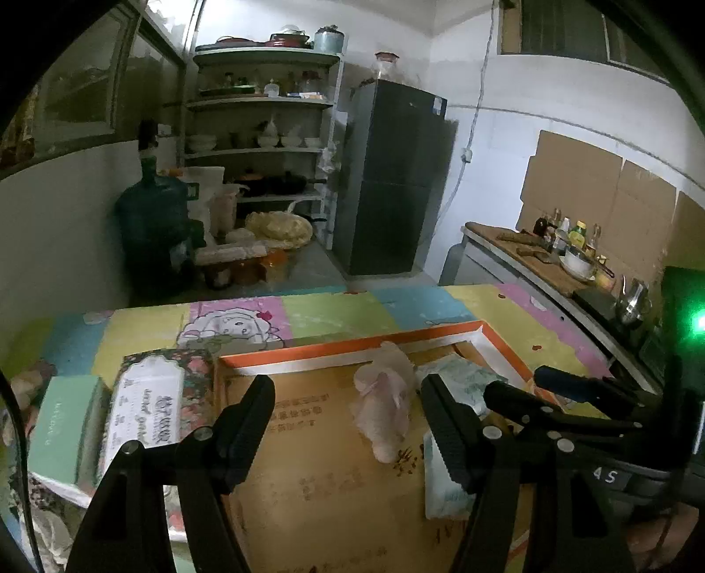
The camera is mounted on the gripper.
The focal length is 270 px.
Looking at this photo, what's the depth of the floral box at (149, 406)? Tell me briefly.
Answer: Roughly 0.13 m from the viewpoint.
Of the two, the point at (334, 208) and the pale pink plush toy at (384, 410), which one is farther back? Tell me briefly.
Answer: The point at (334, 208) is farther.
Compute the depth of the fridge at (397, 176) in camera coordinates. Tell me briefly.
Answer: Somewhere near 1.70 m.
